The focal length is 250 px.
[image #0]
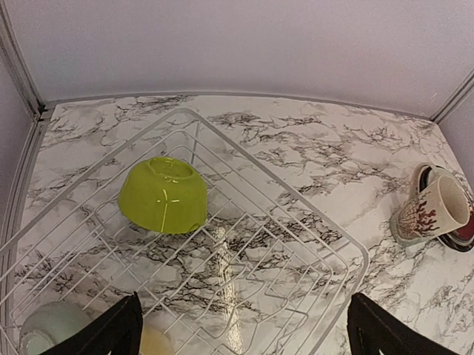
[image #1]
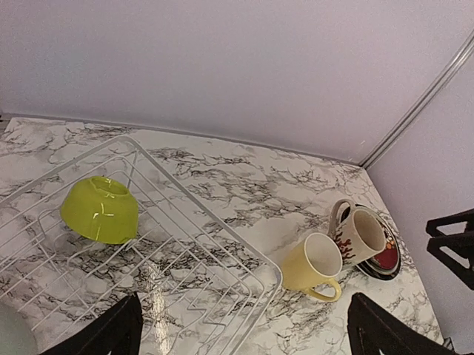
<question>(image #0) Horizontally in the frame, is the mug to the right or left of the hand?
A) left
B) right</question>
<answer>B</answer>
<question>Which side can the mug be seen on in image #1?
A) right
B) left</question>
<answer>A</answer>
